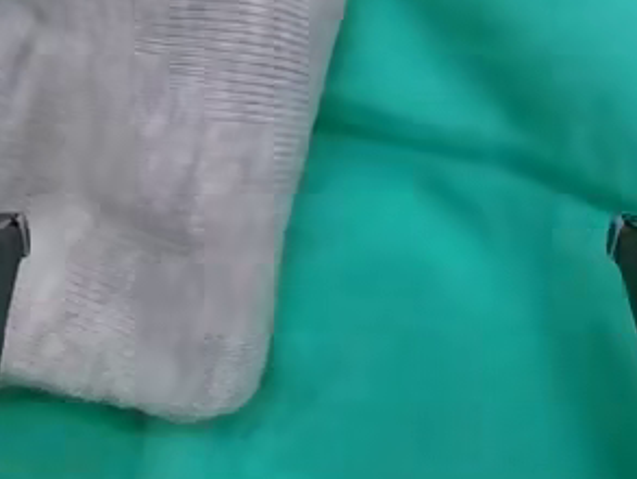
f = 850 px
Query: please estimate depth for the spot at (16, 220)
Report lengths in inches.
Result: It's about 4 in away.
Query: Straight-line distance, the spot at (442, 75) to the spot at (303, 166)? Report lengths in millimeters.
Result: They're about 28 mm apart.
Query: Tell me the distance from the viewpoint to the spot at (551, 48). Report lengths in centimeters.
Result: Approximately 13 cm.
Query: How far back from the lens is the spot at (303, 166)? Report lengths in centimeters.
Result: Estimated at 13 cm.
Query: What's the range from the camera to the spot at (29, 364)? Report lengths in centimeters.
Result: About 12 cm.
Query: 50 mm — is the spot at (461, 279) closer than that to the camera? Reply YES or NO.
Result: NO
